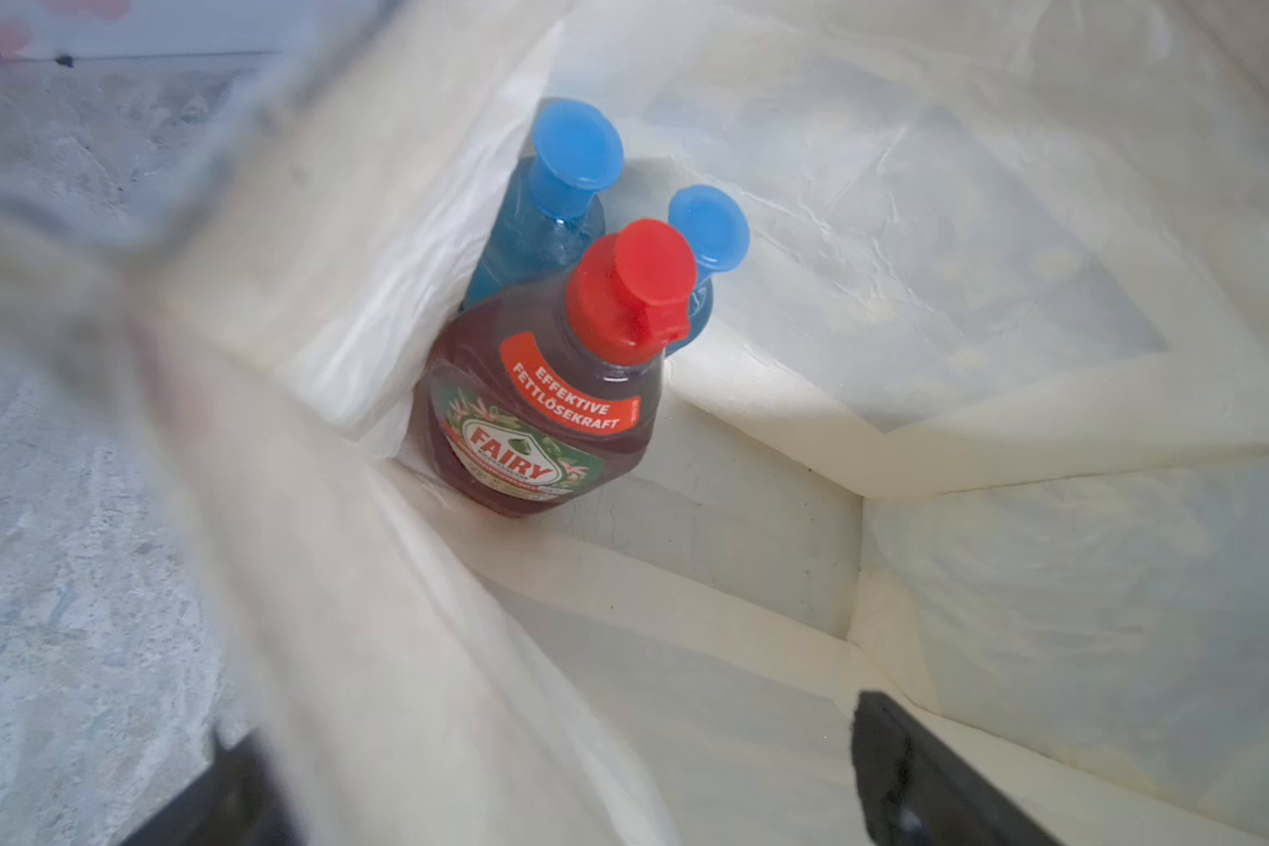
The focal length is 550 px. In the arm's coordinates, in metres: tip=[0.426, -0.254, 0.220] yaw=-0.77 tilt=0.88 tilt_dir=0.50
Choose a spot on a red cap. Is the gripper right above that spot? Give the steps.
Red cap: pixel (653, 266)
Spot straight below the gripper: (455, 655)
Gap right in the picture ≈ 0.015 m
Gap up in the picture ≈ 0.085 m
Picture right, in the arm's axes = (cos(yaw), sin(yaw)) = (cos(-0.77), sin(-0.77)) = (0.718, -0.696)
Picture up, in the arm's axes = (-sin(yaw), cos(yaw)) = (0.696, 0.718)
Move = gap right × picture right + gap up × picture up = 0.015 × (0.718, -0.696) + 0.085 × (0.696, 0.718) = (0.070, 0.051) m
New position = tip + move = (0.426, -0.254) + (0.070, 0.051) = (0.496, -0.203) m
Distance to move = √(0.070² + 0.051²) = 0.087 m
Lined up (within 0.02 m)? 0.087 ≥ 0.02, so no
